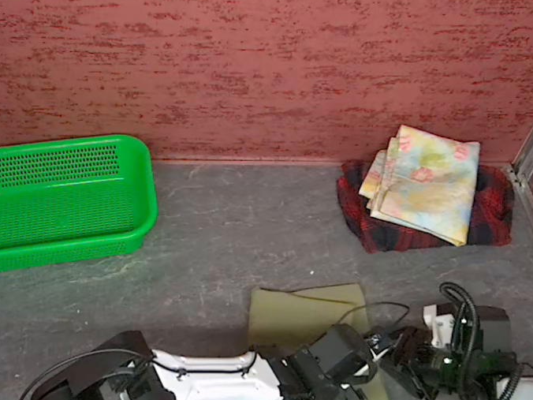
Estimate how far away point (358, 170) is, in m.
1.160
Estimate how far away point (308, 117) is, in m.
1.178
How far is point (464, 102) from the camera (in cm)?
115.2
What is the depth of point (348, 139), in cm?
122.1
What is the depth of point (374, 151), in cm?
121.2
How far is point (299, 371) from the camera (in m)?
0.708
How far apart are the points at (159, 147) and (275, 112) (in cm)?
27.0
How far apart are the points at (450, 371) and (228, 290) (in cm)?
39.7
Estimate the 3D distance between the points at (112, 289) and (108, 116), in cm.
36.5
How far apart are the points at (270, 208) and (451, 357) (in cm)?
46.9
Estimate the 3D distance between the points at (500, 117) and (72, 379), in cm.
103.5
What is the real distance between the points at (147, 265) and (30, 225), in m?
0.250
